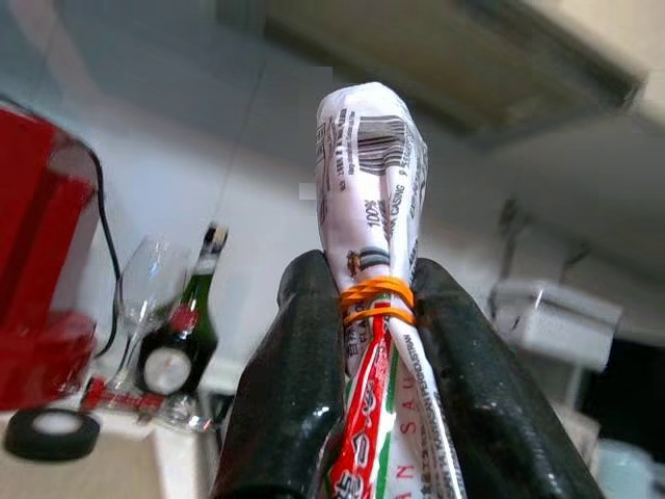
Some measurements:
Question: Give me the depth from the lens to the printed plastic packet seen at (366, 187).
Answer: The camera is 8.9cm from the printed plastic packet seen at (366, 187).

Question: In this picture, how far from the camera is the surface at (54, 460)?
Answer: 32.6cm from the camera.

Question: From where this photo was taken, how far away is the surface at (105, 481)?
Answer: Maybe 31.7cm.

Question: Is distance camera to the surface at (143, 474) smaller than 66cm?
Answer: Yes

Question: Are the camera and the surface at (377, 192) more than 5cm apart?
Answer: Yes

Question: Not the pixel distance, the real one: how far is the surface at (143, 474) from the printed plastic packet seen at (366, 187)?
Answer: I'd say 36.2cm.

